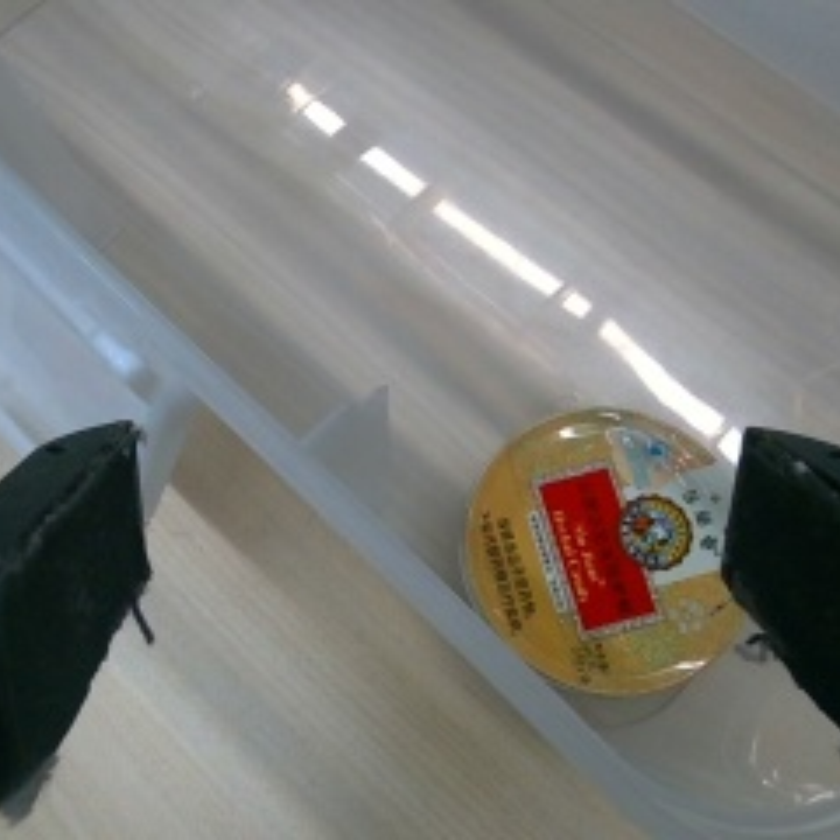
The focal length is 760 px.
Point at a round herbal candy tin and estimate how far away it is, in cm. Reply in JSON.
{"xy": [596, 519], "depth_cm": 18.5}
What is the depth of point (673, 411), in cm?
22.0
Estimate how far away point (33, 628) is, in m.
0.07
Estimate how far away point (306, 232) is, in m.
0.24
